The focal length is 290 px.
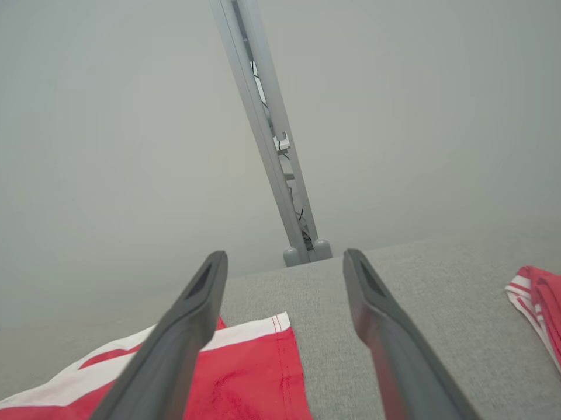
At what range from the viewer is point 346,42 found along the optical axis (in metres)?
0.526

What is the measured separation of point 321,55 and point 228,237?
1.382 feet

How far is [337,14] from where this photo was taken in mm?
511

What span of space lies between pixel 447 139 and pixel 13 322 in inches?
48.90

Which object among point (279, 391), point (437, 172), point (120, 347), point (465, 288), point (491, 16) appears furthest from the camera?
point (437, 172)

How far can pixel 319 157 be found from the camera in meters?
0.611

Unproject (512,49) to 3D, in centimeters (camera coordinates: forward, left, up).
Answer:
(50.2, -40.3, 27.9)

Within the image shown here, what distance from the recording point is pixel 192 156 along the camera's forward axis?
0.614 meters

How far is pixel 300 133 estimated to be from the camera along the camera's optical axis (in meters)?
0.594

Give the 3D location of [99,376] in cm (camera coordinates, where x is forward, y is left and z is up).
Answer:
(27.1, 18.1, -16.6)

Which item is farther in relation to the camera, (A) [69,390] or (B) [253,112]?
(B) [253,112]

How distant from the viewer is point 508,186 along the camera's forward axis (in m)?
0.595

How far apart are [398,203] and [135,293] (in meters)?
0.695

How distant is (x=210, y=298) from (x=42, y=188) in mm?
772

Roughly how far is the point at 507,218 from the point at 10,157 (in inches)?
43.24

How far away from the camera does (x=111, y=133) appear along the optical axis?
1.977 feet

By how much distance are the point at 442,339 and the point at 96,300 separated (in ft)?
2.767

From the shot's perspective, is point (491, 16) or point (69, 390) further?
point (491, 16)

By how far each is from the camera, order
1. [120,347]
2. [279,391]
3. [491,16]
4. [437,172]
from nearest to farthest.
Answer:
[279,391]
[120,347]
[491,16]
[437,172]

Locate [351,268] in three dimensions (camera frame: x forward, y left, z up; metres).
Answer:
(0.094, -0.024, -0.020)

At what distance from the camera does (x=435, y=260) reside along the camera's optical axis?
31.8cm

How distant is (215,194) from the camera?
644 mm

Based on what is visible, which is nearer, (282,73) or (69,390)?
(69,390)
